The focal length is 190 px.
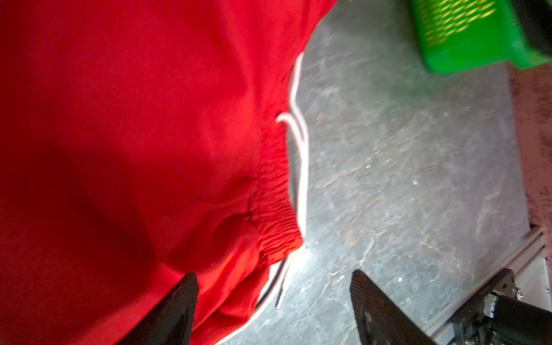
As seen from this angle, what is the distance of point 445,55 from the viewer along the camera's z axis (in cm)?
26.8

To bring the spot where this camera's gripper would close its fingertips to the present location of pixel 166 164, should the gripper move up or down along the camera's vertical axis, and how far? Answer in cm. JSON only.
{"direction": "up", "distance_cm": 5.5}

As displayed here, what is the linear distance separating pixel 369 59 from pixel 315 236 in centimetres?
22.2

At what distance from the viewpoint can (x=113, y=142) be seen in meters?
0.129

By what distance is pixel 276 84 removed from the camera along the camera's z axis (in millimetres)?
170

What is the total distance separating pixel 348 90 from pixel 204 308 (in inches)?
9.86

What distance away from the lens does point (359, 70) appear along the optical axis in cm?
24.5

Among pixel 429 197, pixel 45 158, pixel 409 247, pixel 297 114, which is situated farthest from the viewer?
pixel 429 197

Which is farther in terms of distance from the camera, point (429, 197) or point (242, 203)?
point (429, 197)

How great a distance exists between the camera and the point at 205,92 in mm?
143

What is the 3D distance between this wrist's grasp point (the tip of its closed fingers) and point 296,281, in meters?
0.116

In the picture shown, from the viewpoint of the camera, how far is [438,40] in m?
0.266

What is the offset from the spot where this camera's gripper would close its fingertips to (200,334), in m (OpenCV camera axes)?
(-0.053, 0.061, 0.047)

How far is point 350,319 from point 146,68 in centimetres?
29.5

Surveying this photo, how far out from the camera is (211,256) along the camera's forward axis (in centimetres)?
13.7

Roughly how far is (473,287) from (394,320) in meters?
0.427

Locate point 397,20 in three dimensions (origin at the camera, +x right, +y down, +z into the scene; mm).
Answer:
(179, -204, 281)

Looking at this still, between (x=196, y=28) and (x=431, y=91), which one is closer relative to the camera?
(x=196, y=28)

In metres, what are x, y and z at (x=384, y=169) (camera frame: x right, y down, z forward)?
(0.145, -0.002, 0.255)

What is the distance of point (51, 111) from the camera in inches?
4.76

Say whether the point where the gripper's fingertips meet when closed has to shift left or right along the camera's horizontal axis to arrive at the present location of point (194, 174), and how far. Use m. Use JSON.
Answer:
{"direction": "left", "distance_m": 0.058}

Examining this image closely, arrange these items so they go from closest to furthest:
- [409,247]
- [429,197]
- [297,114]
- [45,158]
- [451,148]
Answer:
[45,158] → [297,114] → [409,247] → [429,197] → [451,148]

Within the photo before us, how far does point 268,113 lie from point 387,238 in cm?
21.4

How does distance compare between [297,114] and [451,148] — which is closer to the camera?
[297,114]

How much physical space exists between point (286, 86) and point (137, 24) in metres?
0.117

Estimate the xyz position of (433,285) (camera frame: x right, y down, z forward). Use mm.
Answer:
(237, 158, 287)

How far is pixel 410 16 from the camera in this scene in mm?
294
